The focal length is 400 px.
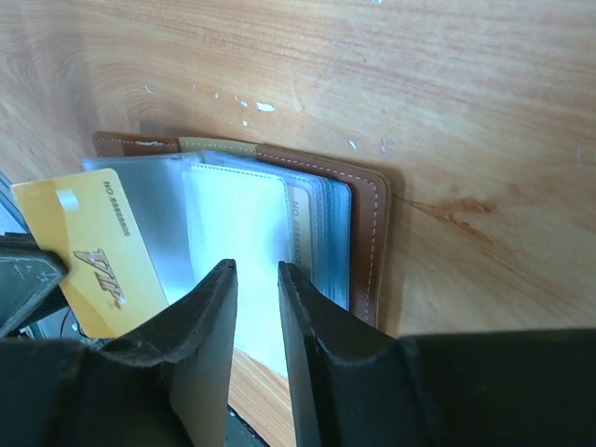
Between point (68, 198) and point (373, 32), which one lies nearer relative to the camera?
point (373, 32)

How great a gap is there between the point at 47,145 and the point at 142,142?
0.596 ft

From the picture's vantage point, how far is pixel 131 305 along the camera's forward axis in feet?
0.59

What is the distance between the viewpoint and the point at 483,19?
0.09 meters

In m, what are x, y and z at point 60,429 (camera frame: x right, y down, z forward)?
(-0.020, 0.018, 0.032)

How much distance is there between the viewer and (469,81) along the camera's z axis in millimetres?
98

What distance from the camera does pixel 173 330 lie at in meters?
0.08

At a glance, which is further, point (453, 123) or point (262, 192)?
point (262, 192)

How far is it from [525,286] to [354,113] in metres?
0.07

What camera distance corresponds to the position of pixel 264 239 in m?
0.15

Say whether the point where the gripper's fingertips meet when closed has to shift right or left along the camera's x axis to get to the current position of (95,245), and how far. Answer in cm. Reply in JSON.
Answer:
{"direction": "left", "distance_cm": 6.9}

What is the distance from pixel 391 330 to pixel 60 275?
14.3 centimetres

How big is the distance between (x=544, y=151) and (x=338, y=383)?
7.2cm

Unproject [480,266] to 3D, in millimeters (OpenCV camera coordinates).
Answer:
(50, 12, 114)

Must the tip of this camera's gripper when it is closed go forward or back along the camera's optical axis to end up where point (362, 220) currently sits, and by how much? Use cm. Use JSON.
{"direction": "back", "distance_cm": 1.8}

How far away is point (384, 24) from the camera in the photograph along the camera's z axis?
10.5cm

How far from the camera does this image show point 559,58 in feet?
0.28

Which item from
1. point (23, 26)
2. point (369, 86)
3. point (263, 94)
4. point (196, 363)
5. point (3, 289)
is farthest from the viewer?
point (23, 26)

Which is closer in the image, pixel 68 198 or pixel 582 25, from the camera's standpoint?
pixel 582 25

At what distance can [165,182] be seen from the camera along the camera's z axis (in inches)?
6.73

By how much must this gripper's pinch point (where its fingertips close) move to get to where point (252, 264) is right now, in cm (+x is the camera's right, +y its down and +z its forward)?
(0.0, -0.1, 1.2)

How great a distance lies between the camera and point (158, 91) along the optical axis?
0.18 metres

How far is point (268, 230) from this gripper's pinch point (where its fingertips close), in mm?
16

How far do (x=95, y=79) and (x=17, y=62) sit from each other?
0.14 m

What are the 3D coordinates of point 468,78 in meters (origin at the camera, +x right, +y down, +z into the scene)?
(0.040, -0.034, 0.098)

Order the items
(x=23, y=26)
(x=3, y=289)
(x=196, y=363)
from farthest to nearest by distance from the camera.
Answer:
(x=23, y=26) > (x=3, y=289) > (x=196, y=363)

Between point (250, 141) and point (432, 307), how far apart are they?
89mm
